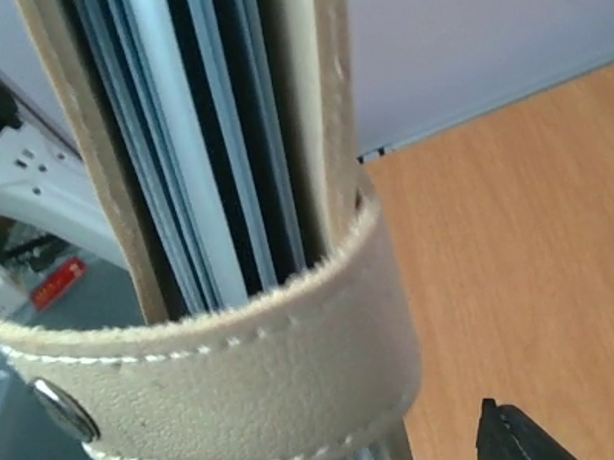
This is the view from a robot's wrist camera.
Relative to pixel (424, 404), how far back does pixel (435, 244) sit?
around 100 millimeters
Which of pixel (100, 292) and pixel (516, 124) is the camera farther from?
pixel (100, 292)
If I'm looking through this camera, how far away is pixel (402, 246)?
around 634 millimeters
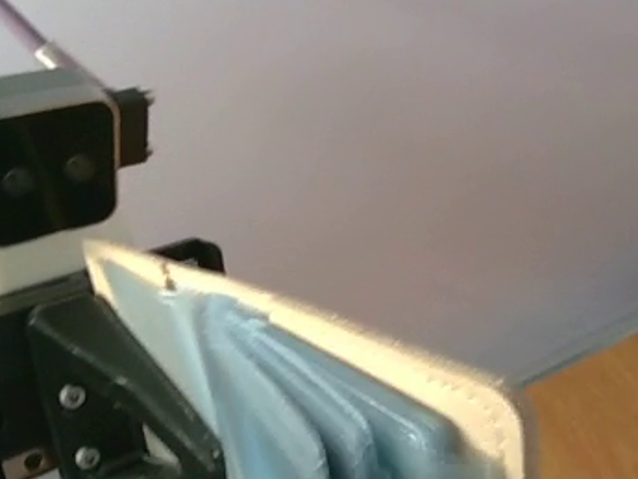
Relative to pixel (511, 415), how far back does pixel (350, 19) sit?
around 532 millimeters
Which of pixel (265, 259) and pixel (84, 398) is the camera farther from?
pixel (265, 259)
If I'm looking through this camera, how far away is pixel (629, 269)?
around 789 millimeters
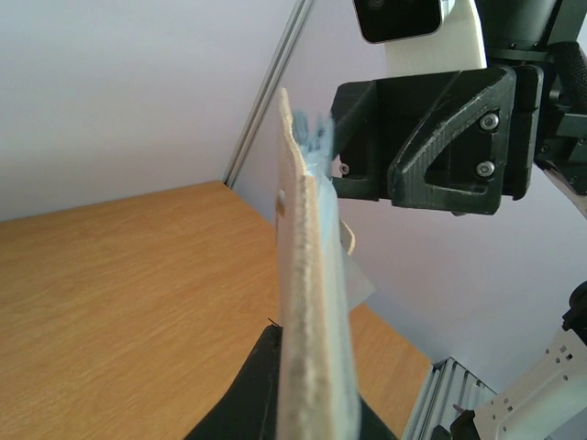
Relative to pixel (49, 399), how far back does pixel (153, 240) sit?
around 284 millimeters
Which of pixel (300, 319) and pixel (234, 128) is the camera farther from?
pixel (234, 128)
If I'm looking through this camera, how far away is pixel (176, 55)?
around 649 millimeters
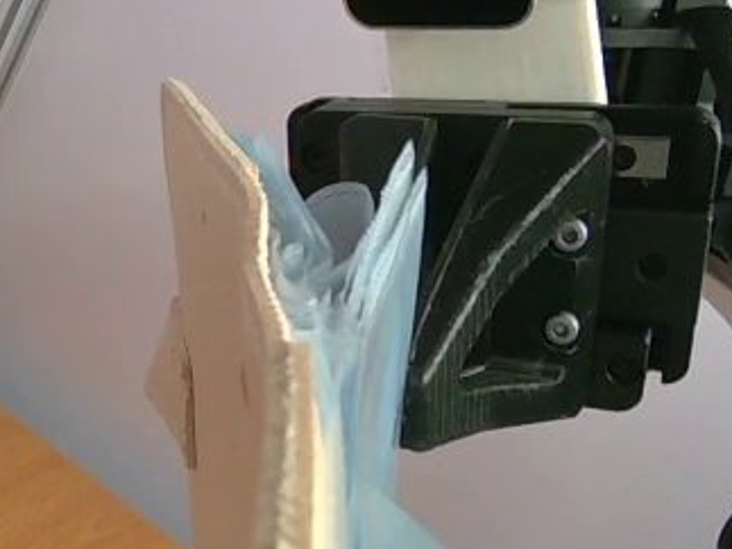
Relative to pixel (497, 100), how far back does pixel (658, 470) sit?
around 565 millimeters
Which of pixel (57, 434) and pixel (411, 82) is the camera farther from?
pixel (57, 434)
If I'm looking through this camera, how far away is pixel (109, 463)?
around 885 millimeters
